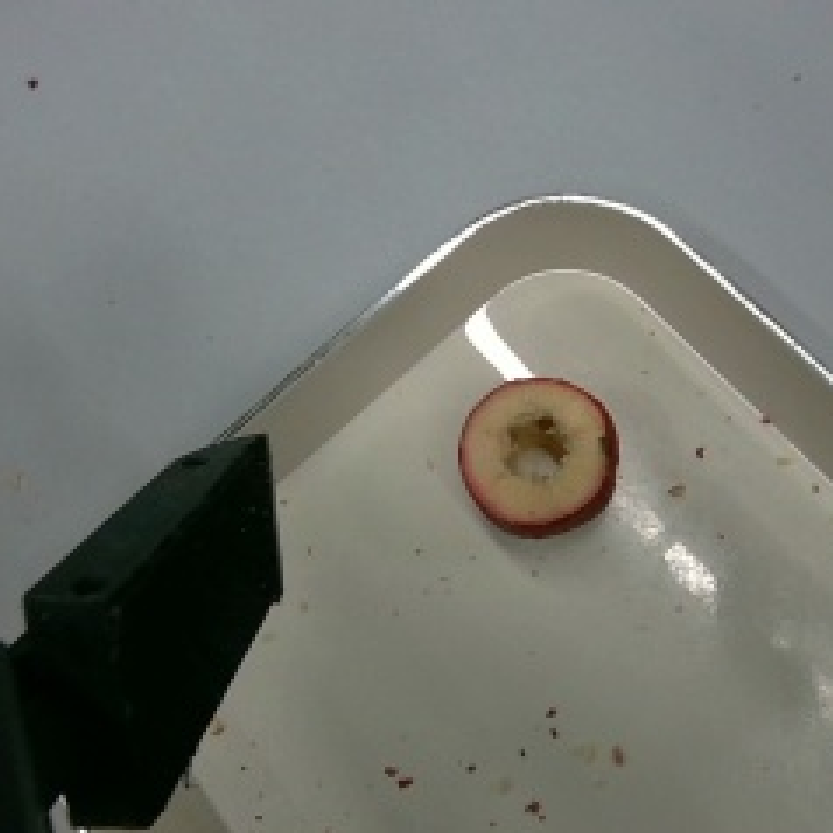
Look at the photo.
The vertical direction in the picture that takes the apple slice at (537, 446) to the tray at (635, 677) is down.
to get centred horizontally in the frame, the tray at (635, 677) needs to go left.
